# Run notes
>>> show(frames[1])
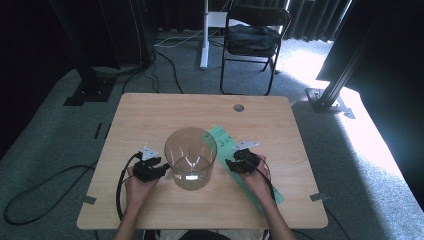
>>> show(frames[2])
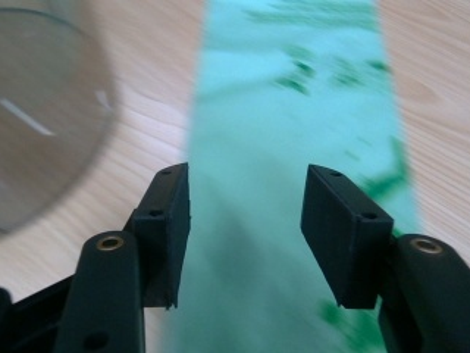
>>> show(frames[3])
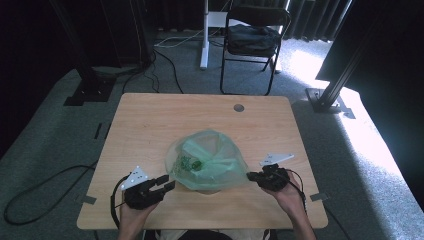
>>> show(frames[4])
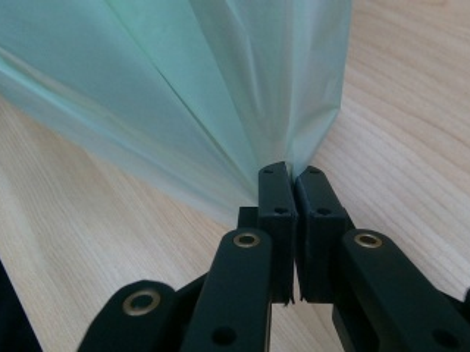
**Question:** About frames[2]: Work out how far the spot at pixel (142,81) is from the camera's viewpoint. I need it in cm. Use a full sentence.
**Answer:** In camera coordinates, the spot at pixel (142,81) has a depth of 16.4 cm.

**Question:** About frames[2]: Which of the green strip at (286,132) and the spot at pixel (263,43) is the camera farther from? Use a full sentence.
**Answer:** Of the green strip at (286,132) and the spot at pixel (263,43), the camera is farther from the spot at pixel (263,43).

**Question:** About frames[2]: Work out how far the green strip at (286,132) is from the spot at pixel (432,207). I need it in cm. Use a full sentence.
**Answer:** Going straight from the green strip at (286,132) to the spot at pixel (432,207) covers 7.2 cm.

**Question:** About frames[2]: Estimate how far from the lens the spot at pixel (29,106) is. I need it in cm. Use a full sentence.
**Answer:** In camera coordinates, the spot at pixel (29,106) has a depth of 15.1 cm.

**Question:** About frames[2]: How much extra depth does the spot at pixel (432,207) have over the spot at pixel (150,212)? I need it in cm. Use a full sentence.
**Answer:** Compared with the spot at pixel (150,212), the spot at pixel (432,207) is farther from the lens by 7.3 cm.

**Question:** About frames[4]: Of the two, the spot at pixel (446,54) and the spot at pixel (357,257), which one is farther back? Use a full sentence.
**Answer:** When the spot at pixel (446,54) and the spot at pixel (357,257) are compared by camera distance, the farther is the spot at pixel (446,54).

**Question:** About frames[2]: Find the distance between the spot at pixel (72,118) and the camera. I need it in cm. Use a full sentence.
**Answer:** The spot at pixel (72,118) lies at roughly 15.0 cm from the camera.

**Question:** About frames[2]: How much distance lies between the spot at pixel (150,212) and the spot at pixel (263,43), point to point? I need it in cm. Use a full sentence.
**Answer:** The distance of the spot at pixel (150,212) from the spot at pixel (263,43) is about 14.1 cm.

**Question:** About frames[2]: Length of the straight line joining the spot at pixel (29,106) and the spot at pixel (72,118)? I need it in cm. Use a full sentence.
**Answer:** From the spot at pixel (29,106) to the spot at pixel (72,118) it is 2.3 cm.

